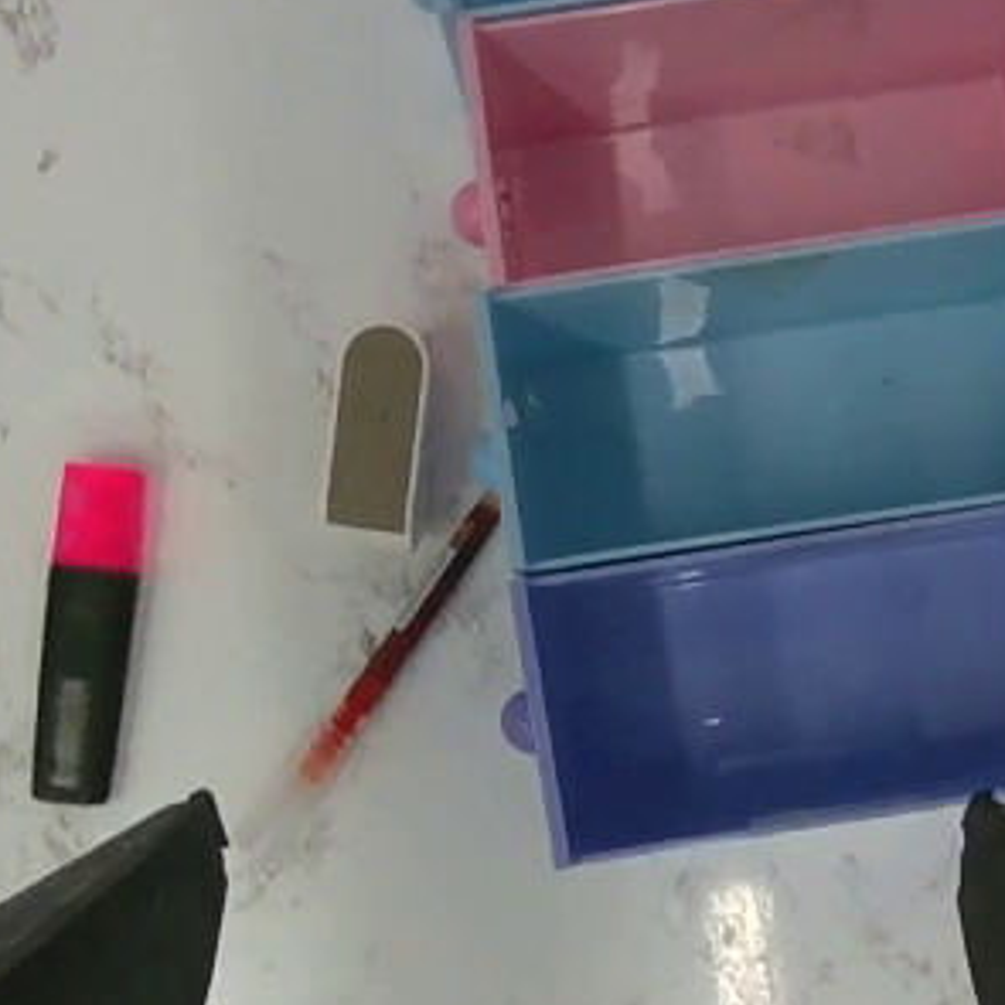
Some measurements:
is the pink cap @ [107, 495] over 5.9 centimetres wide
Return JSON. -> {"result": false}
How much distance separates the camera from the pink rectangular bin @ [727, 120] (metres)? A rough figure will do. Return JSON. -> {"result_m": 0.42}
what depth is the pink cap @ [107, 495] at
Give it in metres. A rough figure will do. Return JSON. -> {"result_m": 0.41}
